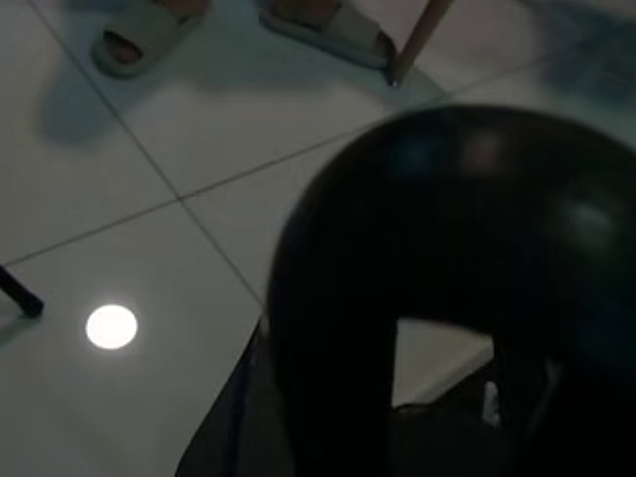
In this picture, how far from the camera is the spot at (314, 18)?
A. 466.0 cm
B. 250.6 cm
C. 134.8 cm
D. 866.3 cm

C. 134.8 cm

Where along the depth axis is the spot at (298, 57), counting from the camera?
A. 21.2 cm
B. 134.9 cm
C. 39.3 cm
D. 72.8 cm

B. 134.9 cm

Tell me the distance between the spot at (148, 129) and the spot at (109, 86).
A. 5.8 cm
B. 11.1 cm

B. 11.1 cm

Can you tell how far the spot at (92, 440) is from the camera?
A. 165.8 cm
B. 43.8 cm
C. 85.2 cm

C. 85.2 cm

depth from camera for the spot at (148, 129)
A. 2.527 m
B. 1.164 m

B. 1.164 m

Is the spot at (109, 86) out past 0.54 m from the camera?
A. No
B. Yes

B. Yes

